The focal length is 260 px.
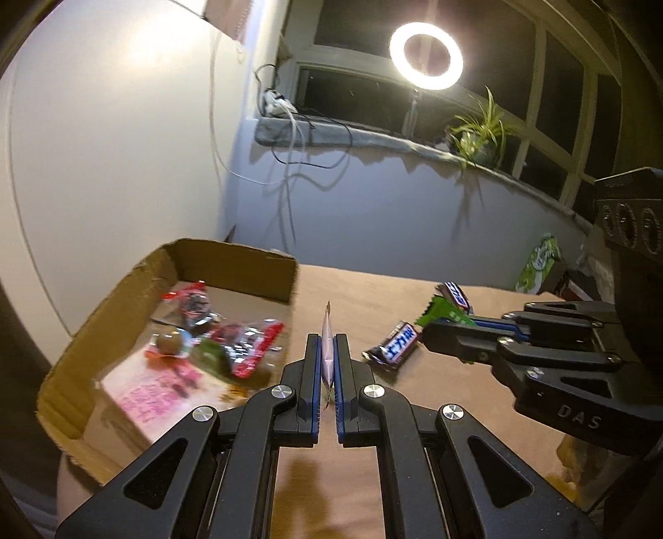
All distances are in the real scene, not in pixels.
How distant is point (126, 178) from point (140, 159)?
36 millimetres

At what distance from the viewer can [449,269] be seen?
2.806 ft

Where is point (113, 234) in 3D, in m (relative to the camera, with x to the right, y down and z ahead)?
(-0.235, -0.046, 0.208)

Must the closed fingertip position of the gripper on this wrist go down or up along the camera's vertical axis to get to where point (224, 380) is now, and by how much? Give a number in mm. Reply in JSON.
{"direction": "down", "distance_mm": 42}

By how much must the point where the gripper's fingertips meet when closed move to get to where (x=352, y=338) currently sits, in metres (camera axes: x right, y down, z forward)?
(0.031, 0.035, 0.143)

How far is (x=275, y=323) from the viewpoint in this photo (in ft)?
0.646

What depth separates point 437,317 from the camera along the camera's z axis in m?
0.131

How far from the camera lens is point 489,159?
62.7cm

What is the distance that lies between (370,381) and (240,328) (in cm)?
13.6

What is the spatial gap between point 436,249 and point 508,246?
33.5 cm

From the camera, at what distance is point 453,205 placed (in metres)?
0.721

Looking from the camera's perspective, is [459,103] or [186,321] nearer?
[186,321]

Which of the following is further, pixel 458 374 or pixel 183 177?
pixel 183 177

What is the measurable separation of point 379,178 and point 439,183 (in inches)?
7.63

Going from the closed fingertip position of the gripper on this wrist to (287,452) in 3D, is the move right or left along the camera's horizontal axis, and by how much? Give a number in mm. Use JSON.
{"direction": "left", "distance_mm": 28}

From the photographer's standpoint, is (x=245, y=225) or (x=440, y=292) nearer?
(x=440, y=292)

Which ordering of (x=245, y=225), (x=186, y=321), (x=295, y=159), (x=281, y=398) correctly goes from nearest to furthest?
(x=281, y=398) → (x=186, y=321) → (x=295, y=159) → (x=245, y=225)

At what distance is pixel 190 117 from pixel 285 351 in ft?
1.267

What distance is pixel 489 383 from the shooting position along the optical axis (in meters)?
0.236

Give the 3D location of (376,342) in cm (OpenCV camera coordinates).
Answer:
(5.8, 7.5, 27.4)

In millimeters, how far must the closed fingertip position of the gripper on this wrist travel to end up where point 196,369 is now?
111

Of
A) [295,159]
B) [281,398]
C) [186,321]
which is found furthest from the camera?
[295,159]

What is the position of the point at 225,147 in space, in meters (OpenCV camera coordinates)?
(-0.235, -0.303, 0.517)

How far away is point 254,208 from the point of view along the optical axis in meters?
0.726

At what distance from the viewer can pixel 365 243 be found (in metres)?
0.791

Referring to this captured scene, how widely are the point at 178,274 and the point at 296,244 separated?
0.525 m

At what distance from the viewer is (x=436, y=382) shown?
236 millimetres
